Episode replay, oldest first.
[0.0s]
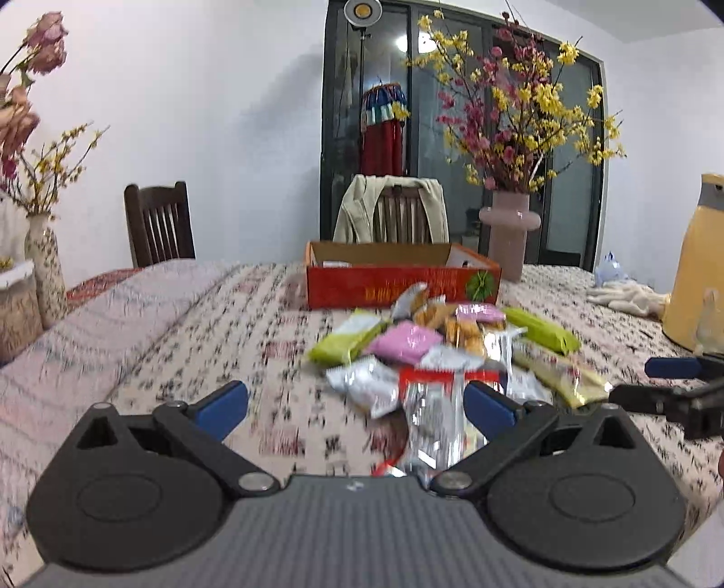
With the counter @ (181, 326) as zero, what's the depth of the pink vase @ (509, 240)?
~25.2 centimetres
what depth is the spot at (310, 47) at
~163.7 centimetres
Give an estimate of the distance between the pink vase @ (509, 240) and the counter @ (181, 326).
~65.5 centimetres
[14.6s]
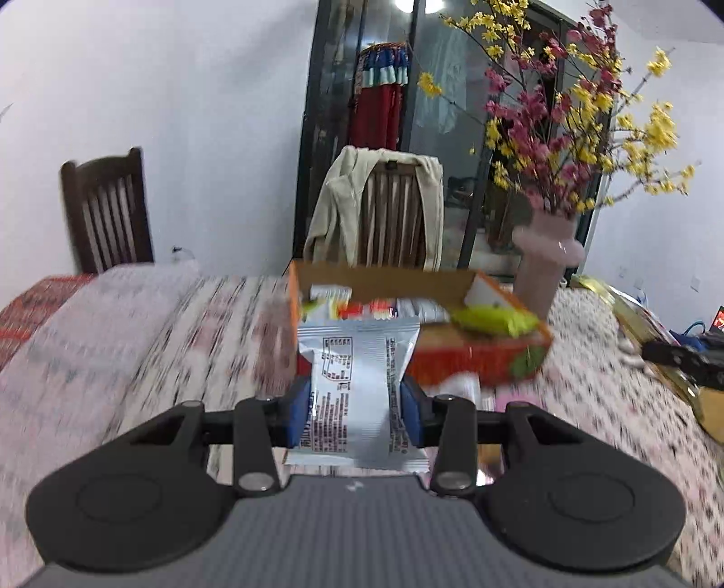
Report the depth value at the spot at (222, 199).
~158.8 centimetres
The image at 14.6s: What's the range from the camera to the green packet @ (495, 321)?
~43.3 centimetres
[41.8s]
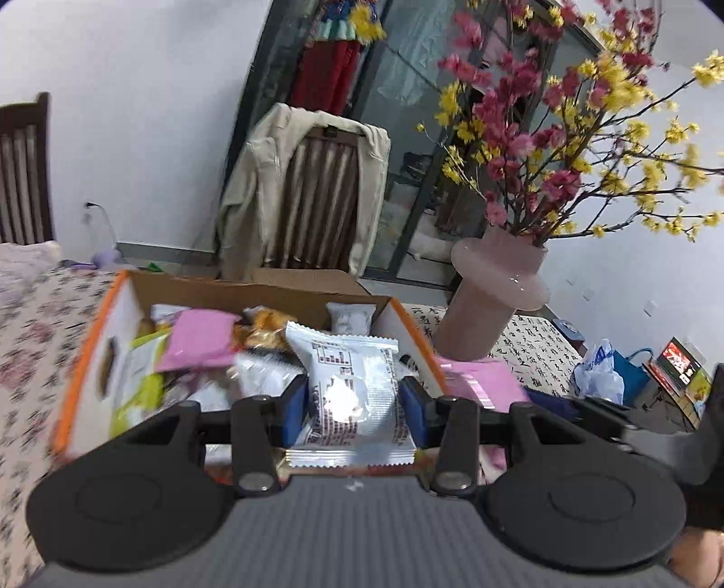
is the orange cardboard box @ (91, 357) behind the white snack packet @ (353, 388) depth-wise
yes
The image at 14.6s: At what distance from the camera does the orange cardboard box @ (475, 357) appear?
~35.1 centimetres
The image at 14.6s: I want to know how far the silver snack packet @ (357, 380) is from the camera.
~14.1 centimetres
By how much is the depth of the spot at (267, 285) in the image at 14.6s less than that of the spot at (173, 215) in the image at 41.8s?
88.8 centimetres
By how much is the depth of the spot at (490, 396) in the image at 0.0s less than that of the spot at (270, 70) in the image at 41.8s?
116.9 centimetres
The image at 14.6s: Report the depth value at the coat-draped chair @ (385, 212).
~125.7 centimetres
